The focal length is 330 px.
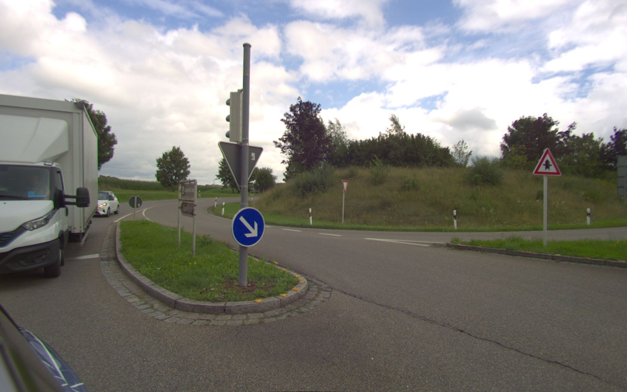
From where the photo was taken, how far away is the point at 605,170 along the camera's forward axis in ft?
161

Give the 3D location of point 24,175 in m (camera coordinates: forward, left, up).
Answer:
(7.27, 6.33, 0.42)

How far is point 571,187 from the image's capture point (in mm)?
29773

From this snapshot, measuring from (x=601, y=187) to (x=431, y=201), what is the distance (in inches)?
909

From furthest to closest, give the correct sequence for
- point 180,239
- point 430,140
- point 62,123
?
point 430,140
point 180,239
point 62,123

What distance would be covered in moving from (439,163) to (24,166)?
34513 mm

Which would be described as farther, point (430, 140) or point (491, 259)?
point (430, 140)

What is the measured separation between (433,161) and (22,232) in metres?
35.4

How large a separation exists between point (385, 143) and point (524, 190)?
15.6 meters

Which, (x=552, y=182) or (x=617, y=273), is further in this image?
(x=552, y=182)

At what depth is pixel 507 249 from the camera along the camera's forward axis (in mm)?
9024

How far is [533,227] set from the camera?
17.2 meters

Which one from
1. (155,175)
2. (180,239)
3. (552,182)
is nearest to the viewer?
(180,239)

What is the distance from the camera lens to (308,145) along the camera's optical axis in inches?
1362

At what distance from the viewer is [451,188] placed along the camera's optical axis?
2473cm

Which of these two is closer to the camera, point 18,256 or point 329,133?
point 18,256

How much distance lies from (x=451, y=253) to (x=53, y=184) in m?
10.2

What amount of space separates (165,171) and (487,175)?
171 ft

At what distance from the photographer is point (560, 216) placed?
76.4ft

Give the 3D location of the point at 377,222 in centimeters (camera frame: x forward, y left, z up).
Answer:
(2109, -446, -175)

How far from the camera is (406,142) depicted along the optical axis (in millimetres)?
36377

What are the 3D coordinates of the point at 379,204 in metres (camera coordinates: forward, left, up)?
(23.31, -5.07, -0.68)

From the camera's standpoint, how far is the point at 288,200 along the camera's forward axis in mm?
28545
